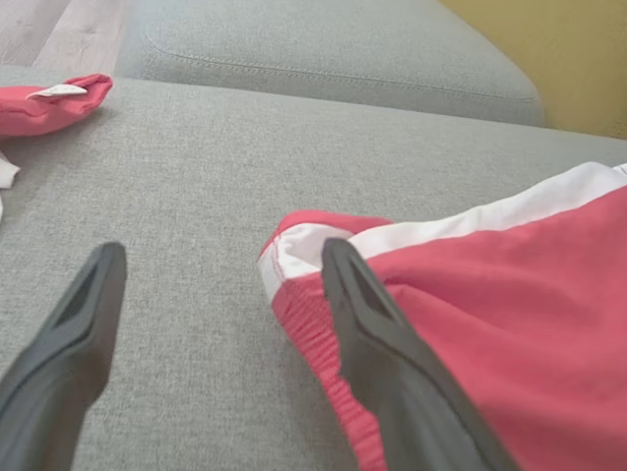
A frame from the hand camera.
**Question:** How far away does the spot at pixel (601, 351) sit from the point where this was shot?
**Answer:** approximately 20.7 centimeters

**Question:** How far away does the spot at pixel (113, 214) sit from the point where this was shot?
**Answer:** approximately 24.4 centimeters

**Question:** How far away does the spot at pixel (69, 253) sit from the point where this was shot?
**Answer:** approximately 21.6 centimeters

